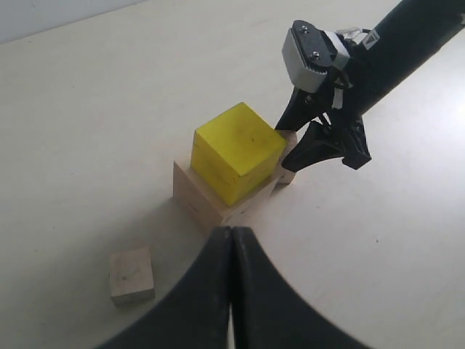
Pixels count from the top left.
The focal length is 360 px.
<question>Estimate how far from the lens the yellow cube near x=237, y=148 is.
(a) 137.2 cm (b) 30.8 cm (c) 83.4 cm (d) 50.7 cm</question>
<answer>b</answer>
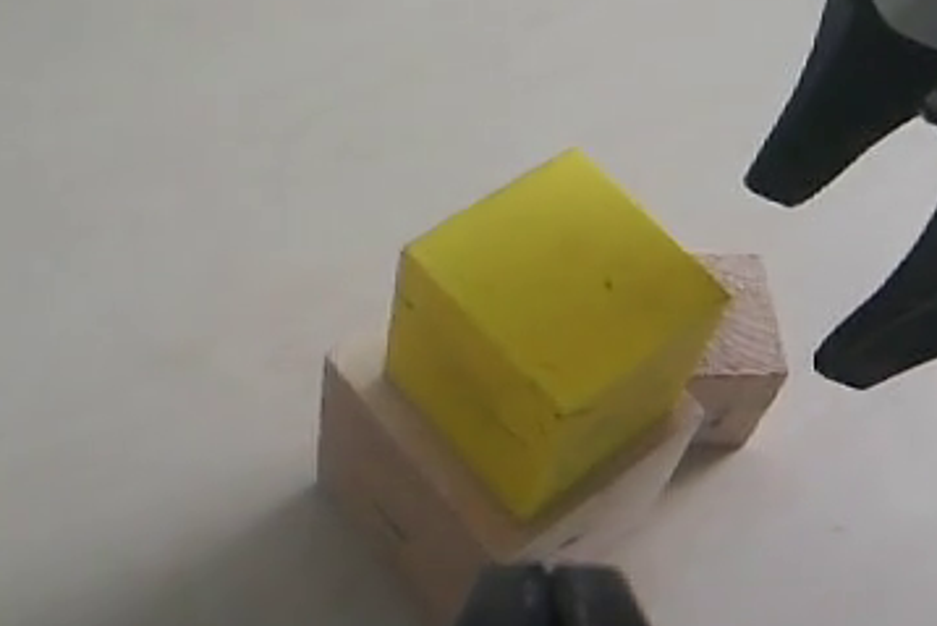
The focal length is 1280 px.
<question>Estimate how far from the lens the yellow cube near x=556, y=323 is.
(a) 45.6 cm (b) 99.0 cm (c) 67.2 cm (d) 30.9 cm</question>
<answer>d</answer>
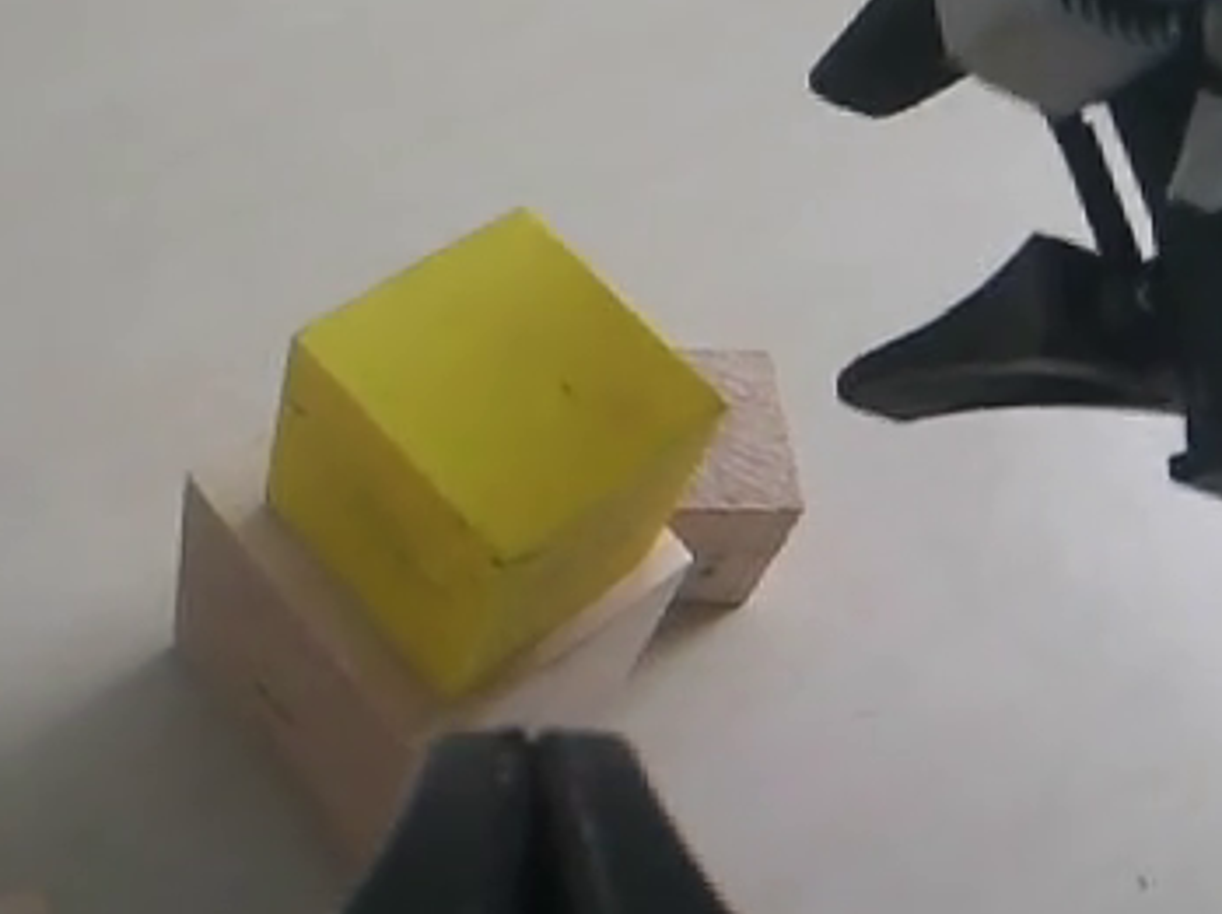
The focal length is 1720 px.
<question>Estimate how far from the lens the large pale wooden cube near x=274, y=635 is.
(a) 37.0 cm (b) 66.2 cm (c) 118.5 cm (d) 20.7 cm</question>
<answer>a</answer>
